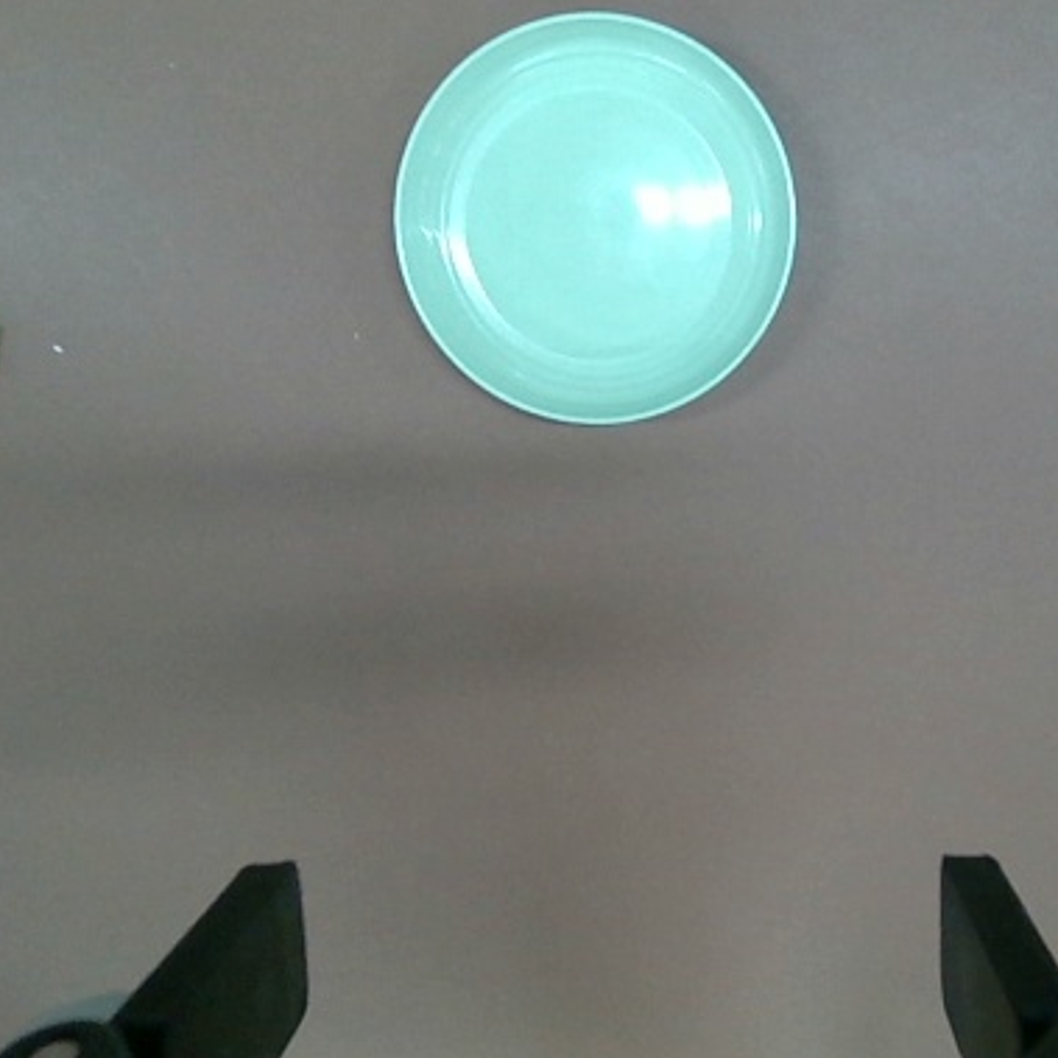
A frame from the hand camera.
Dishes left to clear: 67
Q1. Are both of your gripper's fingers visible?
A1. Yes, both are visible.

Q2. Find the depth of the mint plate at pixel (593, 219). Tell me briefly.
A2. 55.1 cm, roughly.

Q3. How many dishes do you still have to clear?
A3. 67 dishes

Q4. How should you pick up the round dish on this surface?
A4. Grip it gently by its rim and keep it level, as it may be breakable.

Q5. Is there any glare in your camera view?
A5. Yes, bright light reflects off the shiny dish.

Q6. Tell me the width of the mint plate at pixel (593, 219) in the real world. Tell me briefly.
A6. Maybe 19.8 cm.

